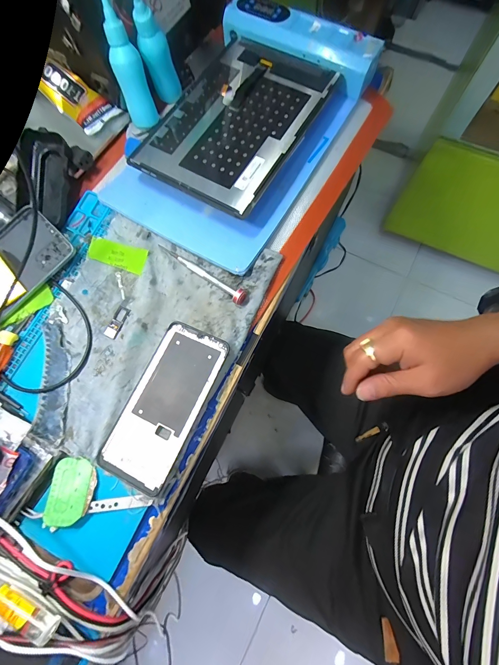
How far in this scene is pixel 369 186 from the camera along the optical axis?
131.7 cm

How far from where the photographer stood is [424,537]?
0.971 ft

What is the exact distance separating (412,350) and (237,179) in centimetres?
25.6

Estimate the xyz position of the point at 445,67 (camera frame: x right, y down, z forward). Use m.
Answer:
(0.999, -1.346, 1.508)

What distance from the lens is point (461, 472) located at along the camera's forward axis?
0.30 meters

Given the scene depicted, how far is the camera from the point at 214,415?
31.3 centimetres

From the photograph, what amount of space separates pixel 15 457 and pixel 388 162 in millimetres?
1679

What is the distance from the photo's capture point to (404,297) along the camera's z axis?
1248 millimetres

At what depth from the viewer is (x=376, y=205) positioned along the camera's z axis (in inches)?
49.56

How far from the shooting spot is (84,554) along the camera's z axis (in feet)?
0.91

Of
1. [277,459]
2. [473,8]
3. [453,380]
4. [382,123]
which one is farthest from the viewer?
[473,8]

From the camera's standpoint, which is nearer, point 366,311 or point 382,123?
point 382,123

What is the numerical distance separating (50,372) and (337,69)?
1.661 ft

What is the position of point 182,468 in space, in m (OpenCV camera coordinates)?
(-0.069, 0.138, 0.302)

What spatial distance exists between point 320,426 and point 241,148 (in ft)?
1.60

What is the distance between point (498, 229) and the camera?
101.1 centimetres

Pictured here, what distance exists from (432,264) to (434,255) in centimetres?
4.0

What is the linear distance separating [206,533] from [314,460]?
56.7cm

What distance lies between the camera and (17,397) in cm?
31.8

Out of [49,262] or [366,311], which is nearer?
[49,262]

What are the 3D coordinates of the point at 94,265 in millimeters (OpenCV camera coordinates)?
(-183, -80, 351)

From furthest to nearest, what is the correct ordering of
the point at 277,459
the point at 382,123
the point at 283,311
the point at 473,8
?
1. the point at 473,8
2. the point at 277,459
3. the point at 283,311
4. the point at 382,123

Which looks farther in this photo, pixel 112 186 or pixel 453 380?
pixel 112 186
